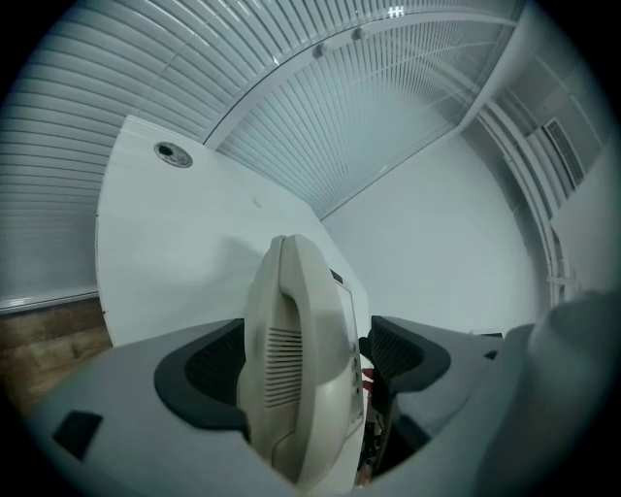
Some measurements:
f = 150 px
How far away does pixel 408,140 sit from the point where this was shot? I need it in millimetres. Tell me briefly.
The distance from the camera to pixel 408,140 is 803 millimetres.
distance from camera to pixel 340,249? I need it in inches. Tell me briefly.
The camera sees pixel 340,249 at a depth of 52.1 inches.
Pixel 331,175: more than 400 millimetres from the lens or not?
yes
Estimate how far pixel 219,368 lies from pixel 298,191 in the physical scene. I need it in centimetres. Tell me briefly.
The estimated distance from pixel 219,368 to pixel 298,191 is 75.8 centimetres.
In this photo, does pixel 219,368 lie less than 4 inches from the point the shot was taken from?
yes
